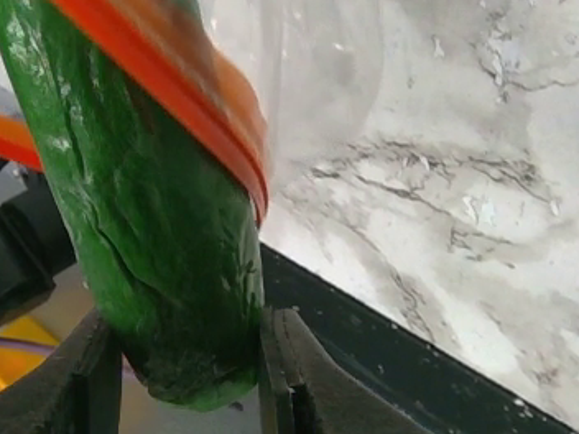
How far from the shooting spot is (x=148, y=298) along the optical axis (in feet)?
0.370

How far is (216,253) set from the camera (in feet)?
0.366

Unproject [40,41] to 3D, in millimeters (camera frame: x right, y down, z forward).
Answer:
(-32, -22, 88)

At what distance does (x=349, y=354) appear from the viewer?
1.334 feet

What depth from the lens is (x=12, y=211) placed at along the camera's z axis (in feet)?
1.495

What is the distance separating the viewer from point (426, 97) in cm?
28.6

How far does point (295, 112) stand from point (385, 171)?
51 millimetres

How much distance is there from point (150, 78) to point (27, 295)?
38.4 cm

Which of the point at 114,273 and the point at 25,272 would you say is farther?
the point at 25,272

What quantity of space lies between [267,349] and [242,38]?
227mm

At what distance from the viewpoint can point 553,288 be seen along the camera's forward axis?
29.2 cm

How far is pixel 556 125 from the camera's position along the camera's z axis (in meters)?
0.257

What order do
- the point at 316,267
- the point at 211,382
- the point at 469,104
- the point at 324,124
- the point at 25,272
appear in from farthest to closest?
the point at 25,272
the point at 316,267
the point at 324,124
the point at 469,104
the point at 211,382

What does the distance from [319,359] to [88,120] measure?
1.94 inches

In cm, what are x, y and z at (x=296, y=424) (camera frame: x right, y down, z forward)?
(0.1, 2.9, 9.8)

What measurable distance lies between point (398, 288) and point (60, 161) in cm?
27.1

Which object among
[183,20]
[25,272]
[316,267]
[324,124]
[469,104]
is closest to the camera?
[183,20]

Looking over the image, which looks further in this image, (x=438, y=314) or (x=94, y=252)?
(x=438, y=314)

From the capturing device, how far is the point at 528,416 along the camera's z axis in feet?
1.106

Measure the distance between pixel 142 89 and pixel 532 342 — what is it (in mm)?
262

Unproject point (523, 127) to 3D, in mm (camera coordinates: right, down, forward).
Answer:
(84, -32, 265)

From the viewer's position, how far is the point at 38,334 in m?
0.705

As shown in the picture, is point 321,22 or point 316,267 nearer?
point 321,22
